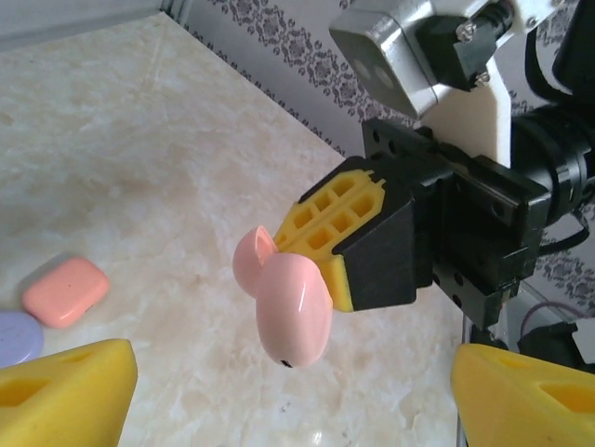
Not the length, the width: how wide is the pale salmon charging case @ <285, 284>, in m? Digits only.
0.027
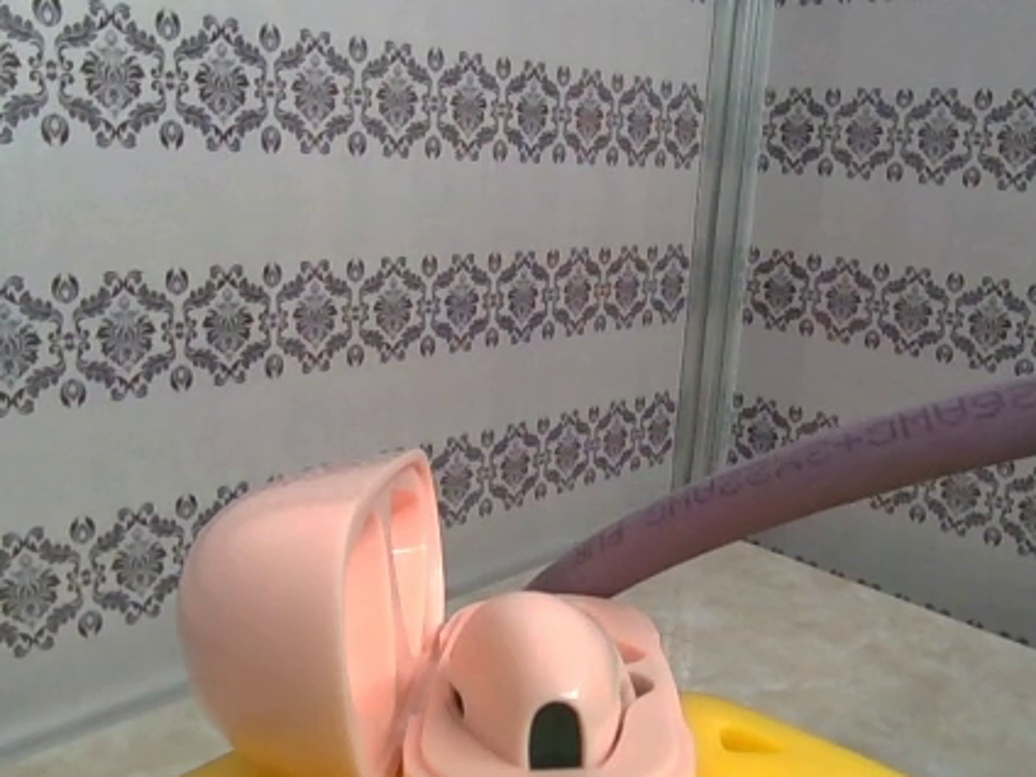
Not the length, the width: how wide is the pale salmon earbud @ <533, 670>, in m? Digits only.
0.013
